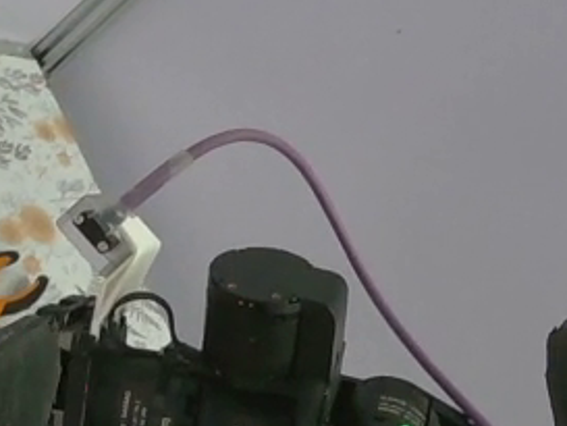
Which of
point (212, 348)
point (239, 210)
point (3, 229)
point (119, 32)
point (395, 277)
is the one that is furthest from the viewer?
point (119, 32)

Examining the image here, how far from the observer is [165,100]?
96.3 centimetres

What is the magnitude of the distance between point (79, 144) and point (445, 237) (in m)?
0.464

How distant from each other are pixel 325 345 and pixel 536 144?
0.465 meters

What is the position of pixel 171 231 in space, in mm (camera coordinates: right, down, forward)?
(-131, 22, 957)

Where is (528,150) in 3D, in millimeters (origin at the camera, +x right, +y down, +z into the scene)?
(239, -61, 780)

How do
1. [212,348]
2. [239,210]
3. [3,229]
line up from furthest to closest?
[239,210] → [3,229] → [212,348]

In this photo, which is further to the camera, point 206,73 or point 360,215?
point 206,73

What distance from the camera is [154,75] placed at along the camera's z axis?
96.9cm

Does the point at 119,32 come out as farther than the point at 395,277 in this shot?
Yes

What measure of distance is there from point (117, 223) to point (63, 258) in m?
0.432

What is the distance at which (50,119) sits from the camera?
946 millimetres

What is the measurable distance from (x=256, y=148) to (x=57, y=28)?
30.9 cm

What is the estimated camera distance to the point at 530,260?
0.782 metres

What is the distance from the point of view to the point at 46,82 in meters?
0.985

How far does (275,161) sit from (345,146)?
8.4 centimetres

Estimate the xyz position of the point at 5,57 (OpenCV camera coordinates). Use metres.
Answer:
(-0.319, -0.178, 0.944)

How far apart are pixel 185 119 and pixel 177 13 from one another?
4.88 inches

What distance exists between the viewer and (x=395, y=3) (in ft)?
2.745

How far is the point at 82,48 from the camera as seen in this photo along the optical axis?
3.328ft

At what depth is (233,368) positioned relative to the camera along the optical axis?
1.307 ft

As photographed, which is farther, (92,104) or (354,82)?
(92,104)

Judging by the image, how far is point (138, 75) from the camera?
97.9cm
